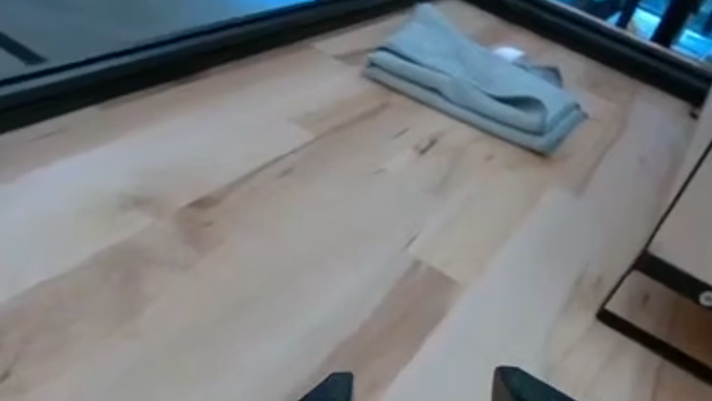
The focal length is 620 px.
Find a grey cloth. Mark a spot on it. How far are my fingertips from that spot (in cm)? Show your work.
Where the fingertips would meet: pixel (422, 397), depth ≈ 11.0 cm
Grey cloth: pixel (428, 63), depth ≈ 47.1 cm
Ahead = object depth − fingertip depth = 47.1 − 11.0 = 36.1 cm
Right of the fingertips ≈ 3.8 cm
Down from the fingertips ≈ -19.2 cm
Straight-line distance = √(ahead² + right² + down²) = √(36.1² + 3.8² + (-19.2)²) = 41.1 cm
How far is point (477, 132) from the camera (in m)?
0.45
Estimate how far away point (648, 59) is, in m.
0.66
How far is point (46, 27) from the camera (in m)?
2.21
